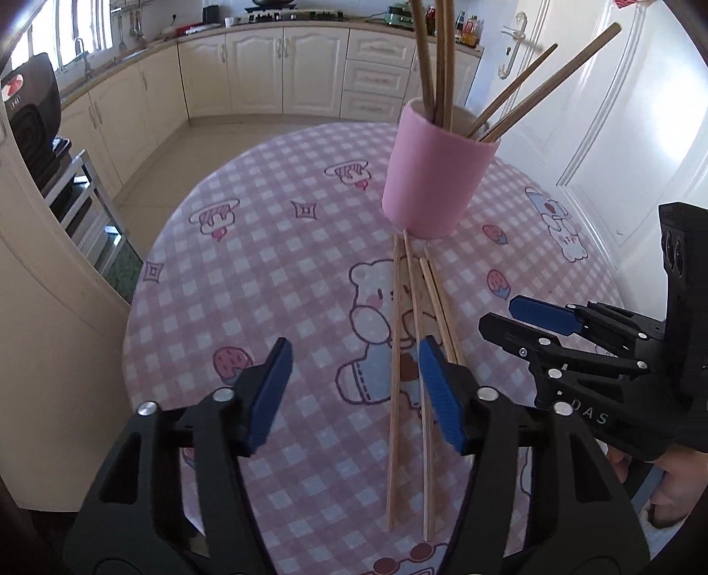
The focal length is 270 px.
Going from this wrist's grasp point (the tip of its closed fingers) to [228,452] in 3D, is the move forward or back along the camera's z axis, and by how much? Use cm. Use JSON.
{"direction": "back", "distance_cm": 8.0}

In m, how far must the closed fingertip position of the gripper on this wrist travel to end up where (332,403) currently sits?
0.060

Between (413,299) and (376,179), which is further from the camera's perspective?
(376,179)

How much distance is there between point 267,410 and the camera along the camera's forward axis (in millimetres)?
77

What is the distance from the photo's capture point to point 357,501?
125 mm

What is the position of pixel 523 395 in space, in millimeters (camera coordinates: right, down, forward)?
(133, 98, 173)

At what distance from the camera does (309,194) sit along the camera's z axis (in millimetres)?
265

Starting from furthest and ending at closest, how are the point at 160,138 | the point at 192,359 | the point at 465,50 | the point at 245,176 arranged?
the point at 160,138, the point at 465,50, the point at 245,176, the point at 192,359

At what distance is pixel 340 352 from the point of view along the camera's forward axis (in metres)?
0.181

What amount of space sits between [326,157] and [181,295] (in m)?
0.223

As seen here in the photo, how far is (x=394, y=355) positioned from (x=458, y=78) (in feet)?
6.026

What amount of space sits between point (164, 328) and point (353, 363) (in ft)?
0.479

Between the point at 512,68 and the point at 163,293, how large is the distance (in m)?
0.927

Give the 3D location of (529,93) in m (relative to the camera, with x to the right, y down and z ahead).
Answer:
(0.461, -0.478, 0.502)

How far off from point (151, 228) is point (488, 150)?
4.700ft

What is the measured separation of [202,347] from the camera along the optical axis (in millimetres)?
167

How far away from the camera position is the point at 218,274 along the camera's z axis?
7.94 inches

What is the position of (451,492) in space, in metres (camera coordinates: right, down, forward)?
(0.063, 0.147, 0.130)

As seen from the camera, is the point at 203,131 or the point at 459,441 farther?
the point at 203,131

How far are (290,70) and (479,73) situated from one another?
119.1cm

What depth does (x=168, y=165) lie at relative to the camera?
1.344 metres

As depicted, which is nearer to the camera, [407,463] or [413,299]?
[407,463]

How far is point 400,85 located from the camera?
1.435 m

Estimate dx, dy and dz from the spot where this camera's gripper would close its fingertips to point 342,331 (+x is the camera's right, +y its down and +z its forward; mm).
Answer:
(-10, 6, 60)

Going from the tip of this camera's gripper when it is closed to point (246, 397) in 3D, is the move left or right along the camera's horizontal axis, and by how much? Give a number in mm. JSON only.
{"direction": "left", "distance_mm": 34}

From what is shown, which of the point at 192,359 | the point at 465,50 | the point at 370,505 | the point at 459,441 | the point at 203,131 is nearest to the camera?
the point at 459,441

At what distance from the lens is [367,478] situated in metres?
0.134
